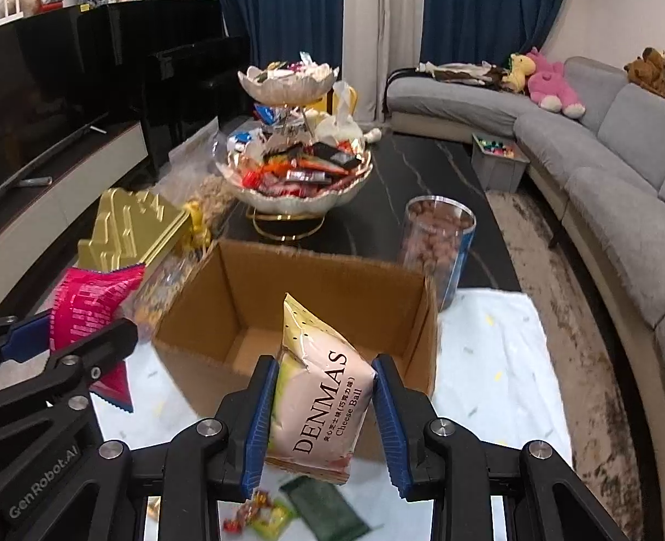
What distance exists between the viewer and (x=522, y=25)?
5.713 ft

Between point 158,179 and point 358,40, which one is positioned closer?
point 158,179

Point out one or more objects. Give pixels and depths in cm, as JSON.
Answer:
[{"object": "box", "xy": [233, 280], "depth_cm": 38.4}, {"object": "green packet", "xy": [328, 512], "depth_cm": 26.6}]

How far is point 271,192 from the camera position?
54.0 cm

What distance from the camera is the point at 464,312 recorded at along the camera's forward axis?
47.1cm

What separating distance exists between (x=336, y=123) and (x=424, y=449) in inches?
34.25

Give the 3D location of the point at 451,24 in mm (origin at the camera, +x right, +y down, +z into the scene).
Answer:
(886, -1813, 1887)

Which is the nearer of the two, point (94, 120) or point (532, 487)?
point (532, 487)

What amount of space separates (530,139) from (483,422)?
151.9 cm

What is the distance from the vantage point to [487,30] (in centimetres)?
185.1

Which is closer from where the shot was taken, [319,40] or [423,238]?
[423,238]

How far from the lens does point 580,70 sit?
1601 millimetres

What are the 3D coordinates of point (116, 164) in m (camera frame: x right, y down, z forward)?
(-1.034, -0.510, 1.318)

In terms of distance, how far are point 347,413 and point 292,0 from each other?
2703mm

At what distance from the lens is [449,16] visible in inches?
72.43

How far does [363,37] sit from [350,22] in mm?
147

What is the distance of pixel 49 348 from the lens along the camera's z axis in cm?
11.5

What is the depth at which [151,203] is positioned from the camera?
0.446m
